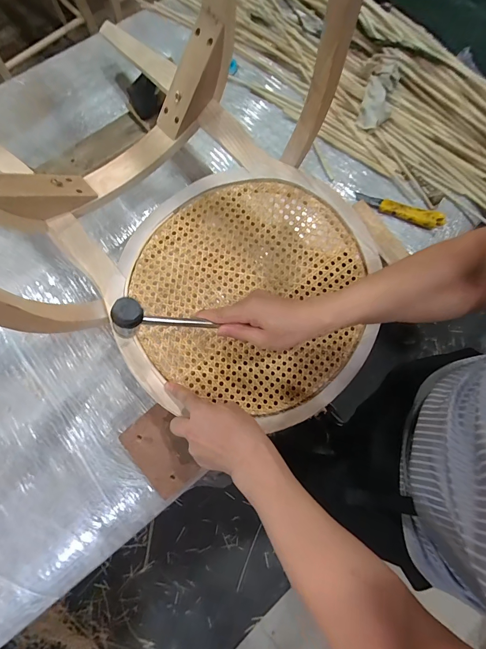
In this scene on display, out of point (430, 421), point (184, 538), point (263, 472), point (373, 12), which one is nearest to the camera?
point (263, 472)

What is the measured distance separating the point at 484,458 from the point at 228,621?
130.5 centimetres

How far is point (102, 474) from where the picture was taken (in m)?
0.55

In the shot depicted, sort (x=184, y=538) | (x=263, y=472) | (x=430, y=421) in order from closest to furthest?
(x=263, y=472) → (x=430, y=421) → (x=184, y=538)

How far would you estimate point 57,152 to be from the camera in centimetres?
73.6

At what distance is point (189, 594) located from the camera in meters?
1.15

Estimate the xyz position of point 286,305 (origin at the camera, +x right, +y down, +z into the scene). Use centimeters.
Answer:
(5.9, -2.6, 43.6)

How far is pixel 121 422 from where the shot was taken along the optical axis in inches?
22.65

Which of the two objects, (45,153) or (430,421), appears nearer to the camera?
(430,421)

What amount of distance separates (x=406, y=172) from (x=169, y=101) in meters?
0.50

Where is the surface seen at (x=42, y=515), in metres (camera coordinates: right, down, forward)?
(-0.329, 0.314, 0.532)

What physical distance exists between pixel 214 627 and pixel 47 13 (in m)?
2.87

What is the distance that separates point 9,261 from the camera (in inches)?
25.80

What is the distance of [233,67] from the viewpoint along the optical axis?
77.1 centimetres

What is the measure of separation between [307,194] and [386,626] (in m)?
0.55

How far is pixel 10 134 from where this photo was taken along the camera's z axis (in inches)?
28.90

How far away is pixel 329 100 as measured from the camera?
47.3 centimetres

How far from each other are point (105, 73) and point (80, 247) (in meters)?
0.57

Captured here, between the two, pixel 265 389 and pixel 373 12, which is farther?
pixel 373 12

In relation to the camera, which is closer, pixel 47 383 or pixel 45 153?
pixel 47 383

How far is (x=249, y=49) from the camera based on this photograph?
0.80 metres

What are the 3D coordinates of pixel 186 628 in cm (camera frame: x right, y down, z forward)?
(-19.7, 106.0, 112.7)

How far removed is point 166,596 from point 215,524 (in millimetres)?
287
